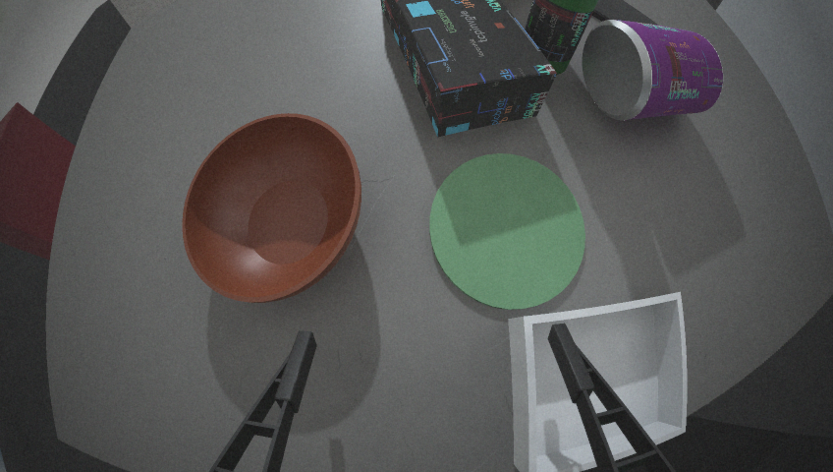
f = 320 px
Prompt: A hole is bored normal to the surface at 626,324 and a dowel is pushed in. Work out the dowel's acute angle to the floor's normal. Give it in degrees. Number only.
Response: 0

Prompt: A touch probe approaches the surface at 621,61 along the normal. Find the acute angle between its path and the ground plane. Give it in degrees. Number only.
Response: 0

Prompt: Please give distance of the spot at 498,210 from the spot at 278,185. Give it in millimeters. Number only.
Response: 137

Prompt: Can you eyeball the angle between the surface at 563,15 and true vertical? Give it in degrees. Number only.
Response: 0

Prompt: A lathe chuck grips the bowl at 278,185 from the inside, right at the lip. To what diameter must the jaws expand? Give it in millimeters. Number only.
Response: 101

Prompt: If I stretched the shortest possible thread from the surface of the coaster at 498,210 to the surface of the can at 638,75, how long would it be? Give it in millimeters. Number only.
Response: 71

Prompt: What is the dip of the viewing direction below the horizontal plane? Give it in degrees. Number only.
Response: 73

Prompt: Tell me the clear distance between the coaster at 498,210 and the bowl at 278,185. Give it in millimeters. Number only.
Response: 41

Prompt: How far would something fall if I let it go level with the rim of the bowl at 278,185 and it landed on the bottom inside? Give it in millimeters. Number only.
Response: 36

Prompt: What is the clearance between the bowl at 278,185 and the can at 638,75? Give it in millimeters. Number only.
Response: 181

